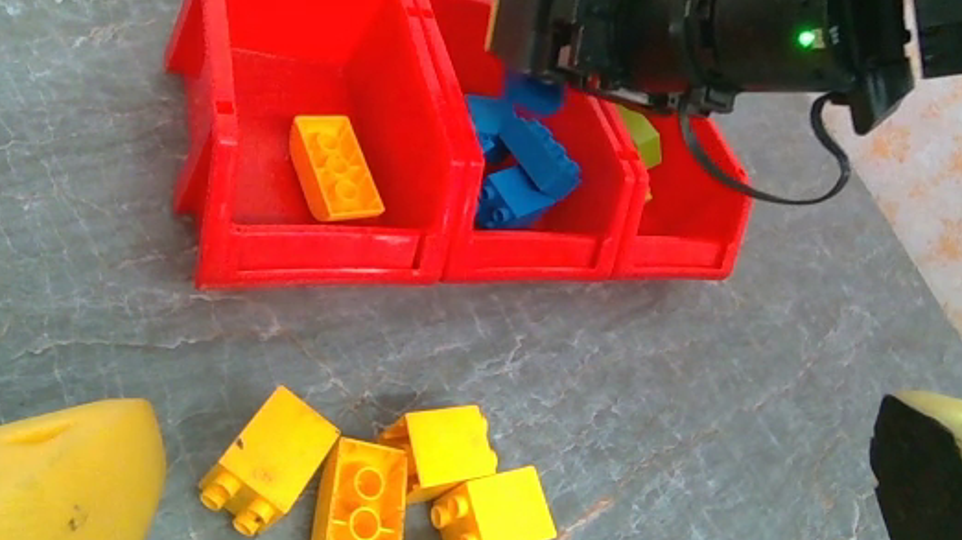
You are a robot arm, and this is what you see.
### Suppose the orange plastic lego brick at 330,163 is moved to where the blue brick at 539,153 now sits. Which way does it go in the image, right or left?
Right

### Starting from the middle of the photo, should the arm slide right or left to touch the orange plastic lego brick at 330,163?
Left

